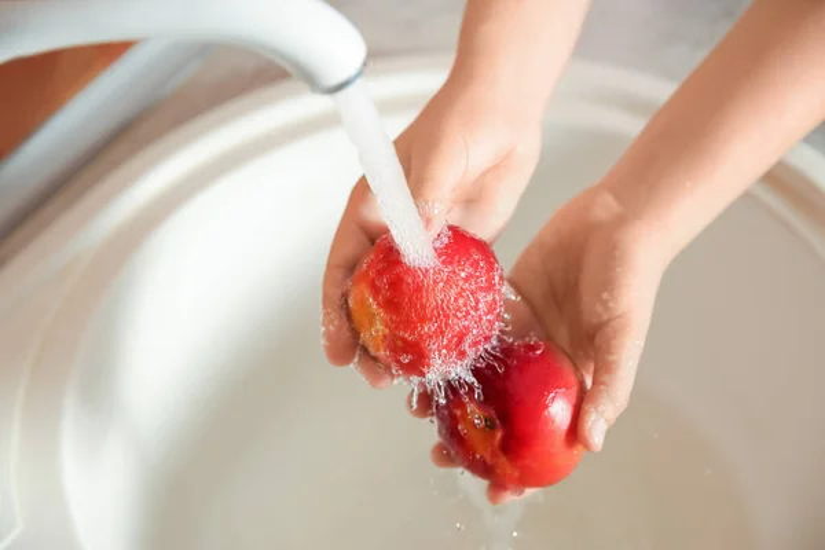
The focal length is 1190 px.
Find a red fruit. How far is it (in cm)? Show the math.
Pixel: (428, 305)
Edge pixels: (354, 327), (503, 281)
Size in the image = sqrt((503 - 354)^2 + (327 - 281)^2) = 156 px
Actual size: about 6.6 cm
Depth = focal length * actual size / size in the image = 1190 * 6.6 / 156 = 50.3 cm
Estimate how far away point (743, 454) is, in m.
0.641
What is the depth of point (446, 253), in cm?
50.5
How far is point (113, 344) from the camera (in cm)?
58.2
